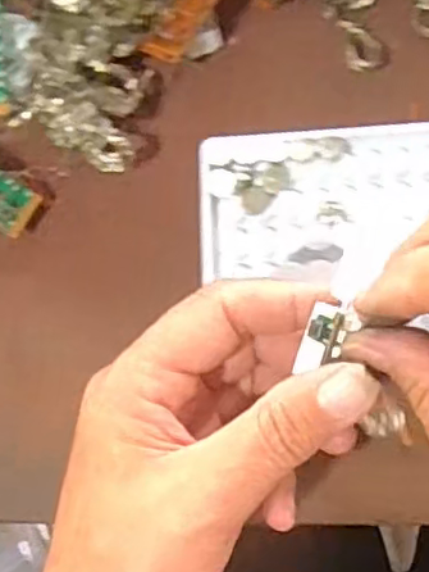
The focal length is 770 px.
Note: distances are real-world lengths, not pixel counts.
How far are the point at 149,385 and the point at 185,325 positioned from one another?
0.022 m

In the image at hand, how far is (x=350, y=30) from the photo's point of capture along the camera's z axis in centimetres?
36.7

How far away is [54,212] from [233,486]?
19.8 cm

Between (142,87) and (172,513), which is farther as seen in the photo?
(142,87)

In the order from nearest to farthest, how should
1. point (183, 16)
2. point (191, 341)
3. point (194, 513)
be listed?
1. point (194, 513)
2. point (191, 341)
3. point (183, 16)

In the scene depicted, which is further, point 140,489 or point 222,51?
point 222,51

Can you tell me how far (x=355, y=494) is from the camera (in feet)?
1.028

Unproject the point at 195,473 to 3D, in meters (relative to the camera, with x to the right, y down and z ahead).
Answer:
(-0.006, 0.055, 0.222)

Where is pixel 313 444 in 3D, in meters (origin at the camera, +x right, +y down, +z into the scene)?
(0.029, 0.047, 0.221)

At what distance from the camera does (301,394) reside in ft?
0.725

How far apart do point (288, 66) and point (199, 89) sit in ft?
0.145

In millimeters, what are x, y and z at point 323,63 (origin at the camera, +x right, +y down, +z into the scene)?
(52, -105, 374)

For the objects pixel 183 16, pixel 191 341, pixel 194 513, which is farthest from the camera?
pixel 183 16

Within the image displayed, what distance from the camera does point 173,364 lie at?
0.236 m

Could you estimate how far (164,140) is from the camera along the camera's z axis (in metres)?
0.370

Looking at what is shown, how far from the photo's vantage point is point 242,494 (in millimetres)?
217

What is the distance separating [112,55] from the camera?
1.230 feet

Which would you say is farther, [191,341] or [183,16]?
[183,16]

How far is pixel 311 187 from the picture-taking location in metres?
0.332

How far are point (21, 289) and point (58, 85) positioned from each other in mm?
93

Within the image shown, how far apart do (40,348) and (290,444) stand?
0.586 feet

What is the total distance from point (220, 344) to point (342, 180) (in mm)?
122

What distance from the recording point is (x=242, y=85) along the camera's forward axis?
37.7cm
